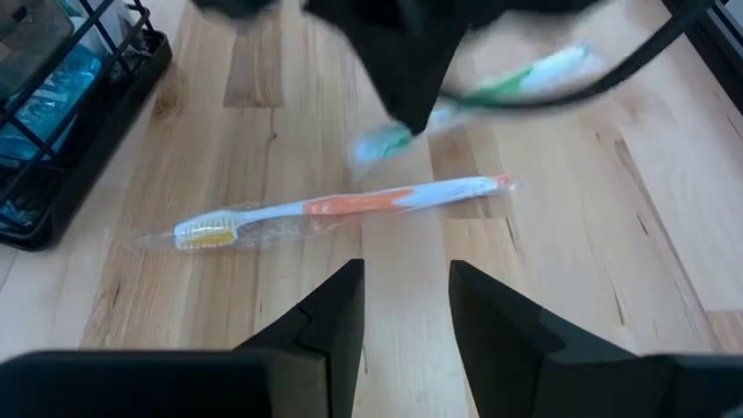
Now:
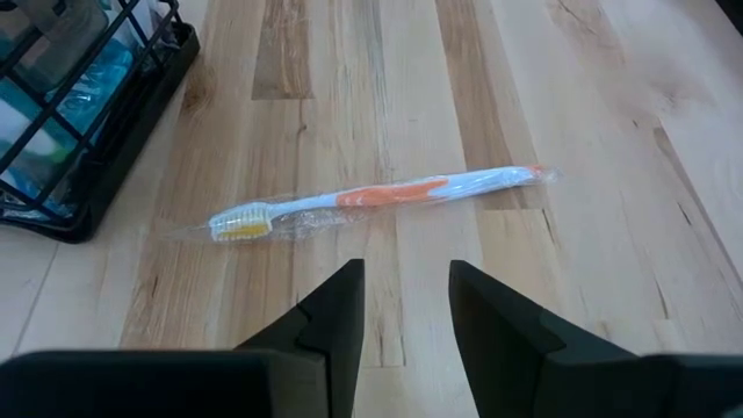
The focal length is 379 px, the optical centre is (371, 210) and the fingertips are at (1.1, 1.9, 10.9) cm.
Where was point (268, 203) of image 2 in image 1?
[234, 211]
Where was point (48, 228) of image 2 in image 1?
[6, 235]
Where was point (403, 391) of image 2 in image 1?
[364, 399]
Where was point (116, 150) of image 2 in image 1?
[80, 157]
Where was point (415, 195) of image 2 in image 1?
[381, 204]
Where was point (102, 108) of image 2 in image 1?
[67, 114]
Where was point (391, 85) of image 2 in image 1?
[362, 95]
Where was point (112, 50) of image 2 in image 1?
[78, 57]
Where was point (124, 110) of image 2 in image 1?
[91, 117]
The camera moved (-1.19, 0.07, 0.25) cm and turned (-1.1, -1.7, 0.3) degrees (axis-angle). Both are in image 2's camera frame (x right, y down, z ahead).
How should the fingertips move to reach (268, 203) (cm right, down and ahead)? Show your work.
Same point in image 1: (234, 211)
Lens distortion: small
Corrected for the turn = (234, 211) rotated by (1.1, 1.7, -0.3) degrees = (247, 204)
Shift in x = 247 - 268 = -21 px
Pixels from centre = 247 - 371 = -124 px
Depth = (focal length · move right - pixels from centre · move ahead) / shift = (379 · (-1.19) - (-124) · 0.25) / (-21) = (-451.01 - (-31)) / (-21) = -420.01 / (-21) = 20.0 cm
Right of the camera = (x - centre x) · depth / focal length = (268 - 371) · 20.0 / 379 = -5.4 cm
Down from the camera = (y - centre y) · depth / focal length = (203 - 210) · 20.0 / 379 = -0.4 cm
Offset = (right, down, depth) - fingertips = (-5.4, -0.4, 20.0) - (1.1, 1.9, 10.9) = (-6.5, -2.3, 9.1) cm
Between the fingers? no
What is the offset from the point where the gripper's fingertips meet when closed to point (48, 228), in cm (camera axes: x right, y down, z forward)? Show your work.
Same point in image 1: (6, 235)
Lens distortion: small
Corrected for the turn = (6, 235) rotated by (1.1, 1.7, -0.3) degrees = (28, 229)
Shift in x = 28 - 48 = -20 px
Pixels from centre = 28 - 371 = -343 px
Depth = (focal length · move right - pixels from centre · move ahead) / shift = (379 · (-1.19) - (-343) · 0.25) / (-20) = (-451.01 - (-85.75)) / (-20) = -365.26 / (-20) = 18.3 cm
Right of the camera ≈ -15.8 cm
Down from the camera ≈ 0.9 cm
Offset = (right, down, depth) - fingertips = (-15.8, 0.9, 18.3) - (1.1, 1.9, 10.9) = (-16.9, -1.0, 7.4) cm
Between the fingers? no
